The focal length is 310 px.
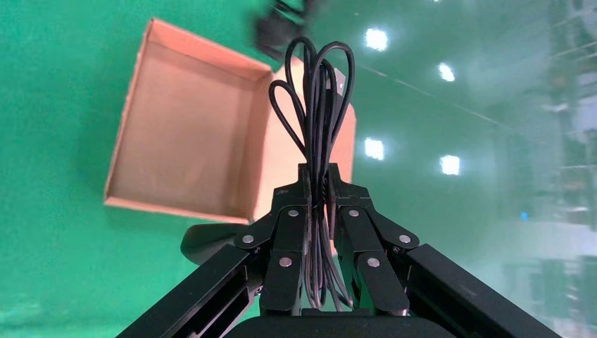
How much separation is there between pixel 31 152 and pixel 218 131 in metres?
0.217

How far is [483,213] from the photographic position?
2.840 ft

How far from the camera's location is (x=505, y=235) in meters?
0.918

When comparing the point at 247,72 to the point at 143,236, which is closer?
the point at 143,236

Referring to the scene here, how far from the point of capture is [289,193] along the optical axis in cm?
13.1

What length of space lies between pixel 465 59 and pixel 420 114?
31.5 cm

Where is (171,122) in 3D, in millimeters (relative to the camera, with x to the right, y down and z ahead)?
(-178, -69, 421)

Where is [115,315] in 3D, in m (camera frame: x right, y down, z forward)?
(-0.218, 0.170, 0.360)

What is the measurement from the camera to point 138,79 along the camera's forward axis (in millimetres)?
403

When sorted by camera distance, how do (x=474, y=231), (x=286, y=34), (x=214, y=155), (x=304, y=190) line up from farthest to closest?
(x=474, y=231) → (x=286, y=34) → (x=214, y=155) → (x=304, y=190)

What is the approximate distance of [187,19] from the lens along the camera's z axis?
17.69 inches

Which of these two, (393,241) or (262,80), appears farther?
(262,80)

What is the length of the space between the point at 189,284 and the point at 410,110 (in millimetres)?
747

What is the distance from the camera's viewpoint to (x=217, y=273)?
0.085 meters

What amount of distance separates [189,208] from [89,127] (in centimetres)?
15.7

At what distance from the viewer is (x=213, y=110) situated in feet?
1.495

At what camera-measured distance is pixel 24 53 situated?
344 mm

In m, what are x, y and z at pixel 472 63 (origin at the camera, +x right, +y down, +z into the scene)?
(0.528, -0.333, 0.933)

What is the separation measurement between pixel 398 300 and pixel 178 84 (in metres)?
0.436

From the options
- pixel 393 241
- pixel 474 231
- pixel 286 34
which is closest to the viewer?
pixel 393 241

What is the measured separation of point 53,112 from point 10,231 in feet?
0.449

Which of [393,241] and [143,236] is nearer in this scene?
[393,241]

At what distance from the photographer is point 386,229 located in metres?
0.106
